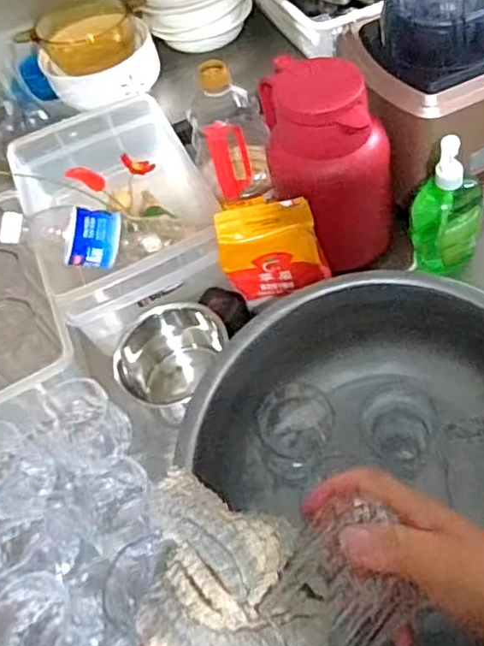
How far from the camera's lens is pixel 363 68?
70.2 centimetres

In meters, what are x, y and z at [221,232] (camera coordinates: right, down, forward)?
(-0.018, -0.099, 0.630)

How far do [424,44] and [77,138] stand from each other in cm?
48.3

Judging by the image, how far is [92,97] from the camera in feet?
4.55

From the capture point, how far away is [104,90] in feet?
4.50

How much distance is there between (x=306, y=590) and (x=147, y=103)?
0.66 meters

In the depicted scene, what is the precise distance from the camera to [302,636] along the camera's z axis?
335mm

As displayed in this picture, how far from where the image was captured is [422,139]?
0.71m

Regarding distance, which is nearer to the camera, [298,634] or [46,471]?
[298,634]

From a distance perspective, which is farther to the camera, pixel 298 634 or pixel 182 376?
pixel 182 376

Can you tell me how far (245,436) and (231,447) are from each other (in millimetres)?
16

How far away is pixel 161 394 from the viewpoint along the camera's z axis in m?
0.73

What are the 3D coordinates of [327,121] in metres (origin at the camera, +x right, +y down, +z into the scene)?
(0.087, -0.205, 0.576)

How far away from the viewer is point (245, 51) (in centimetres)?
149.9

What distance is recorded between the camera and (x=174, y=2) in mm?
1372

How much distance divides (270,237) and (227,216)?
0.05 m

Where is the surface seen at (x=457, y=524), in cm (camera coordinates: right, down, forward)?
(11.9, 10.5, 33.9)

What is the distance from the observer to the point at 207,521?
1.112 feet

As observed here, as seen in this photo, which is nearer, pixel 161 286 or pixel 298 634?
pixel 298 634

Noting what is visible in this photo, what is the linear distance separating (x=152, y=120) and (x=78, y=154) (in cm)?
11.2

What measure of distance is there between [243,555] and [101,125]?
66.6cm
